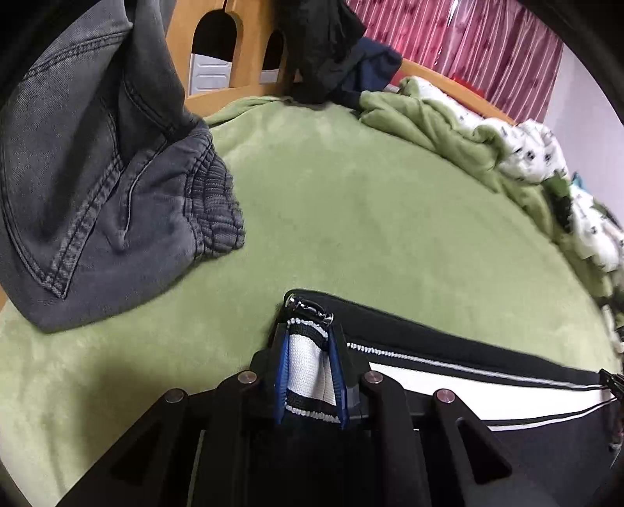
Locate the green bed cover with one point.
(371, 218)
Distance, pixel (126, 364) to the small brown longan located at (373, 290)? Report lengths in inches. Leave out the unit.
No small brown longan in view.
